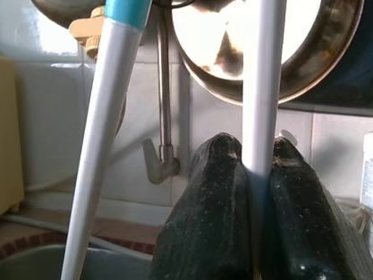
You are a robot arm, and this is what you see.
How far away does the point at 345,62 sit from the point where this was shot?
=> 42.6 centimeters, roughly.
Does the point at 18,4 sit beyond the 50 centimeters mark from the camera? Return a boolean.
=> True
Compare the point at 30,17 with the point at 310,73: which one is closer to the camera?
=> The point at 310,73 is in front.
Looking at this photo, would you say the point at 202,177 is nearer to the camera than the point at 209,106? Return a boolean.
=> True
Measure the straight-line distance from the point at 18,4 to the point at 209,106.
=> Approximately 38.2 centimeters.
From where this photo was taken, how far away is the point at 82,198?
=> The camera is 8.9 centimeters from the point at 82,198.
